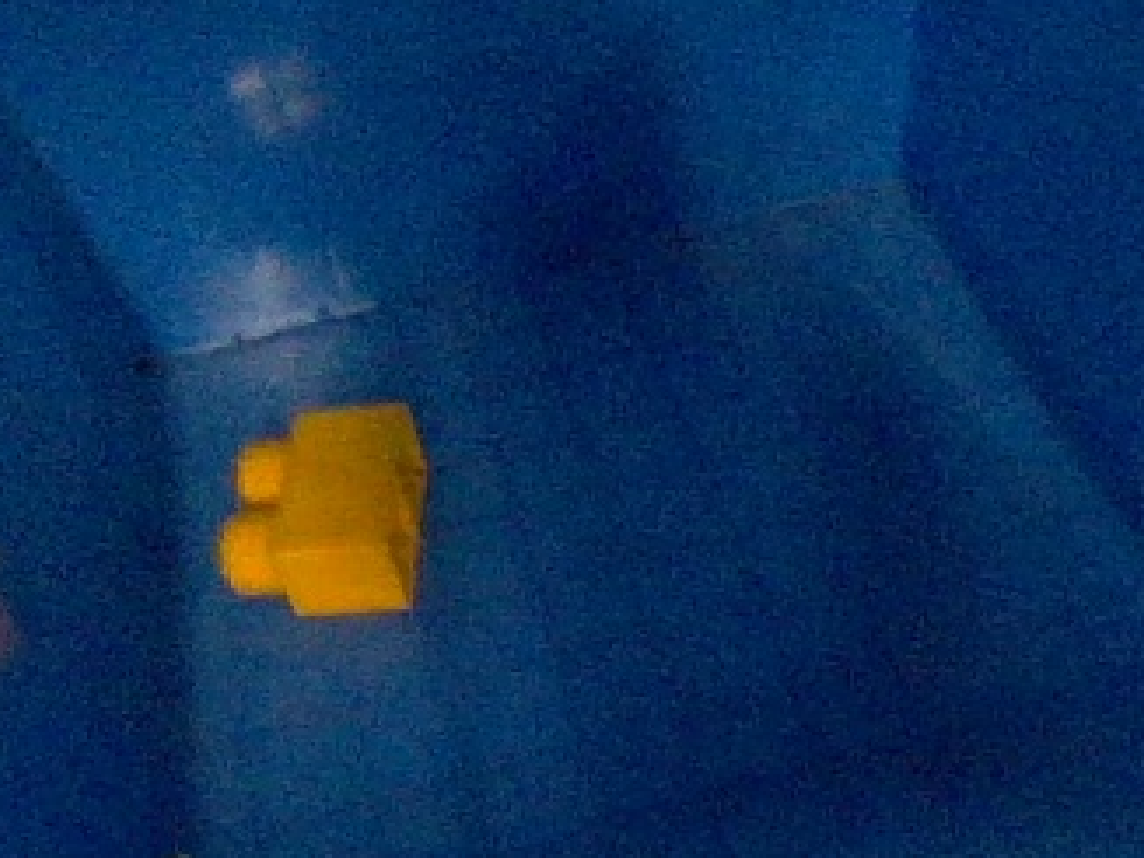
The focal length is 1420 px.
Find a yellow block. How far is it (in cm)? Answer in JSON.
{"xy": [337, 506], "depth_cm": 44.1}
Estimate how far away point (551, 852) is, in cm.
39.8
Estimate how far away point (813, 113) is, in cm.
53.0
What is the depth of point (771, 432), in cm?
48.8
